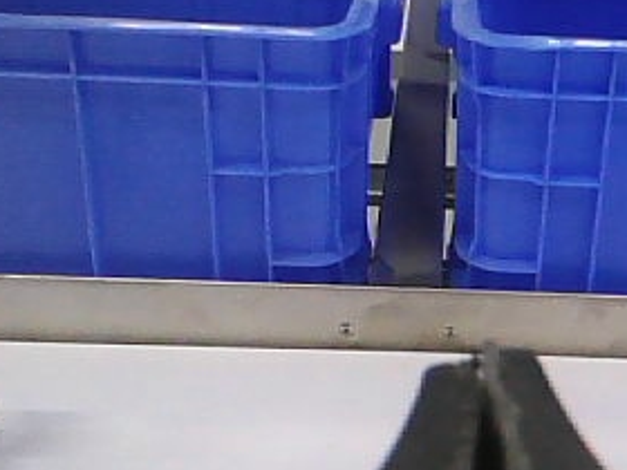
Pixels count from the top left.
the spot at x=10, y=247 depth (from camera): 62 cm
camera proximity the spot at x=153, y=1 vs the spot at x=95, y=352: The spot at x=95, y=352
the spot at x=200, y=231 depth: 60 cm
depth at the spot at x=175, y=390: 57 cm
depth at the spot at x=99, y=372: 59 cm
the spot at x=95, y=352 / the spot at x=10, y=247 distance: 7 cm
